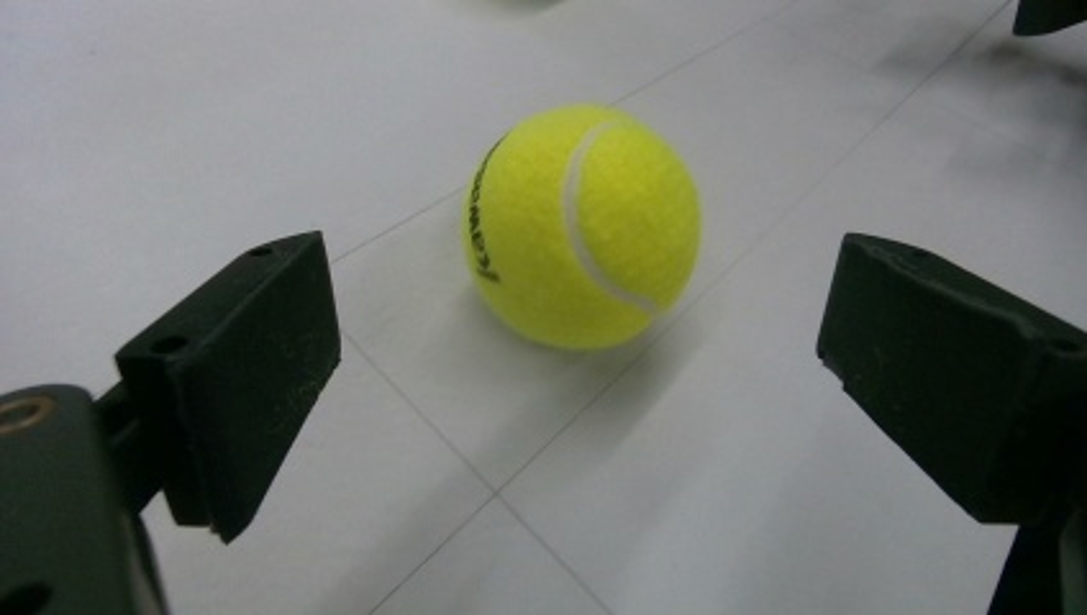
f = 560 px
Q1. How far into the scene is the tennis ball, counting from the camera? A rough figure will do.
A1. About 13 centimetres from the camera.

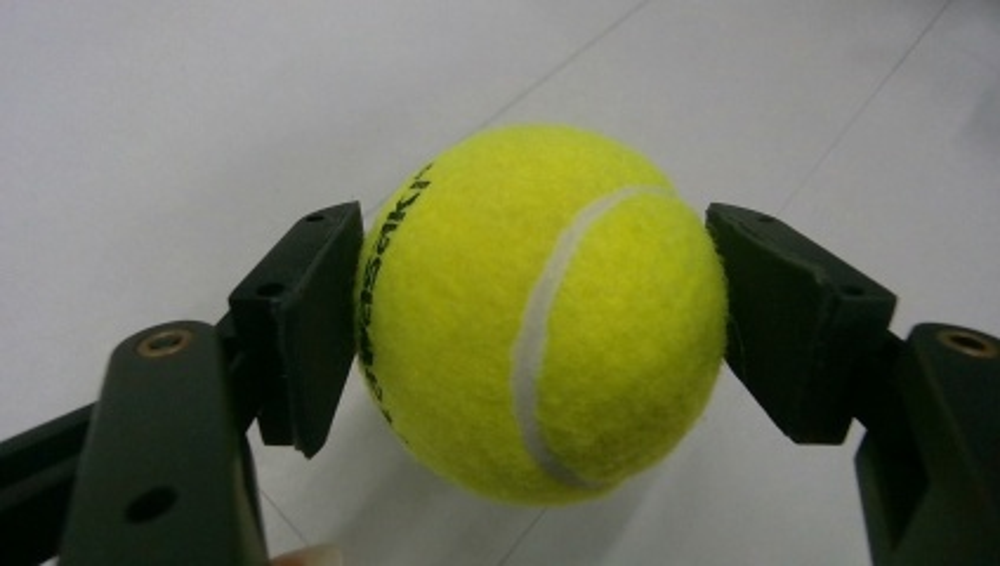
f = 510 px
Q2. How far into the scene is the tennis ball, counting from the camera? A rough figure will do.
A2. About 6 centimetres from the camera.

